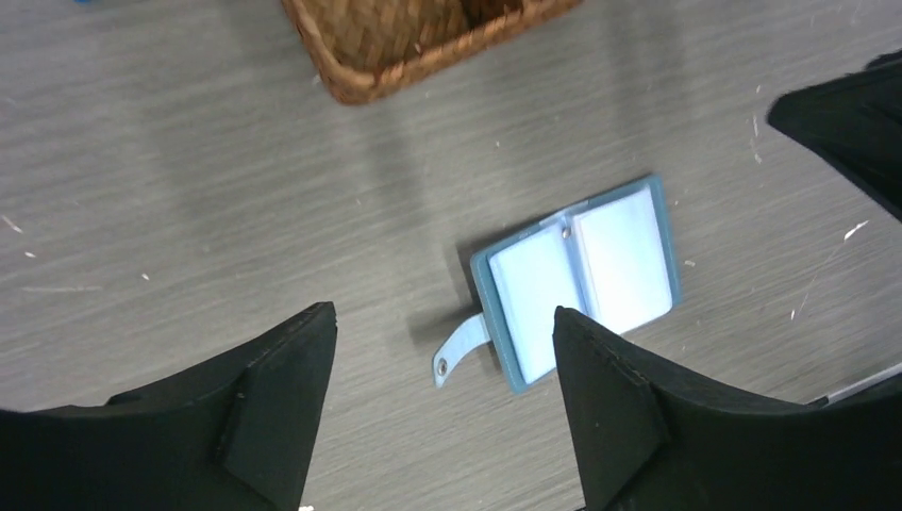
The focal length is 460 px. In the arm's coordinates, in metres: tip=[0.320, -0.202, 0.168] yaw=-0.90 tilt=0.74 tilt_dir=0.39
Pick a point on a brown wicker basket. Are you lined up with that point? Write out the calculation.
Brown wicker basket: pixel (380, 43)
Spot straight below the gripper: (385, 247)
Offset right in the picture ≈ -0.002 m
Offset up in the picture ≈ 0.121 m
Picture right, in the arm's axes = (cos(yaw), sin(yaw)) = (cos(-0.90), sin(-0.90)) = (0.622, -0.783)
Picture up, in the arm's axes = (-sin(yaw), cos(yaw)) = (0.783, 0.622)
Move = offset right * picture right + offset up * picture up = -0.002 * (0.622, -0.783) + 0.121 * (0.783, 0.622) = (0.093, 0.077) m
Goal = tip + move = (0.320, -0.202) + (0.093, 0.077) = (0.413, -0.125) m
Length of the move = sqrt(0.093^2 + 0.077^2) = 0.121 m
Lined up (within 0.02 m)? 0.121 >= 0.02, so no
